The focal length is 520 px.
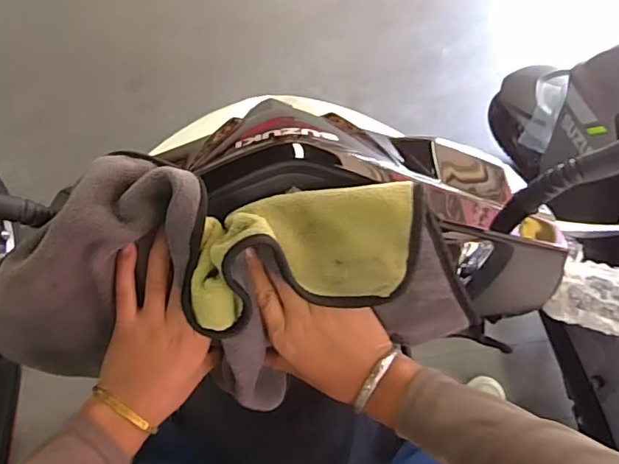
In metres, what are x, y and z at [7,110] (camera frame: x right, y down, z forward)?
(-1.078, -0.433, 1.796)

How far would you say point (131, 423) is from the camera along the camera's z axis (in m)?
0.384

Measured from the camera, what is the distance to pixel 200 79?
1.811 m

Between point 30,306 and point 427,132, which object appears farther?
point 427,132

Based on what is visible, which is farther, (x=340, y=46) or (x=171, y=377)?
(x=340, y=46)

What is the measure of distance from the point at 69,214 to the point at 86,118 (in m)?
1.650

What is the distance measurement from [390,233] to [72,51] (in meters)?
1.826

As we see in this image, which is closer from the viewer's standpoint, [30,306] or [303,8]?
[30,306]

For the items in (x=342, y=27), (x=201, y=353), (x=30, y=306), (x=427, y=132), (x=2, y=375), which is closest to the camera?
(x=30, y=306)

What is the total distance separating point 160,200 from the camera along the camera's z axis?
364 millimetres

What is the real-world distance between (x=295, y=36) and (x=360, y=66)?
253 millimetres

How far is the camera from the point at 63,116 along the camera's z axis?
5.930 ft

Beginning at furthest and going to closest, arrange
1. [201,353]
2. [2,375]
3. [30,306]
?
[2,375] → [201,353] → [30,306]

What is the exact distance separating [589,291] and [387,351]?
177 mm

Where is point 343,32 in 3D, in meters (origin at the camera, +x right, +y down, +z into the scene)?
(0.118, -0.700, 1.850)

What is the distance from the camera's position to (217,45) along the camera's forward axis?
182.0 centimetres

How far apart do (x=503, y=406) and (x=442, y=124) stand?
1412 millimetres

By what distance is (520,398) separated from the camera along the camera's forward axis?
143.0 centimetres

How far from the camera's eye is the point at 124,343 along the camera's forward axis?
1.272ft

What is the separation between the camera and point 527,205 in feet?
1.419

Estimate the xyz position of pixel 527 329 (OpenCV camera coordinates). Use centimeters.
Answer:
(55.9, 25.1, 139.5)

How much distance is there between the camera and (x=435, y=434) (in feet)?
1.225

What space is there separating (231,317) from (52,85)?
1.772 m
